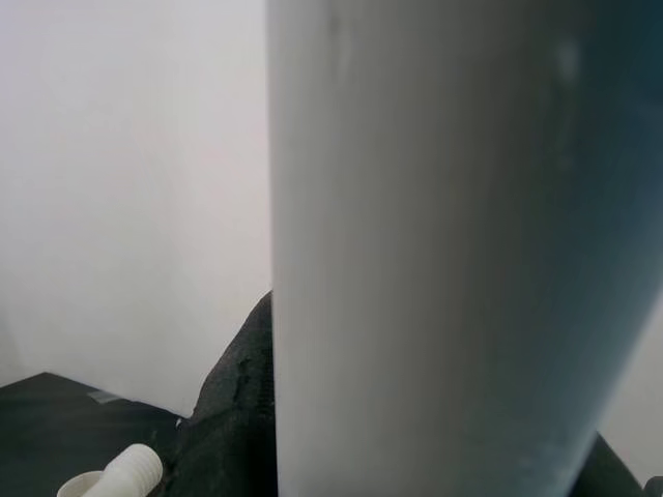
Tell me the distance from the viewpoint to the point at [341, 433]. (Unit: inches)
2.5 inches.
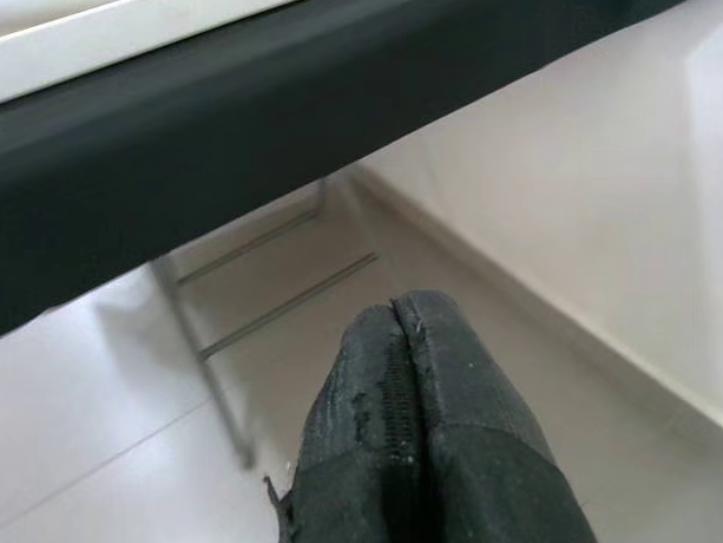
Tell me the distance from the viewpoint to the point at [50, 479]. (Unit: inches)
34.1 inches.
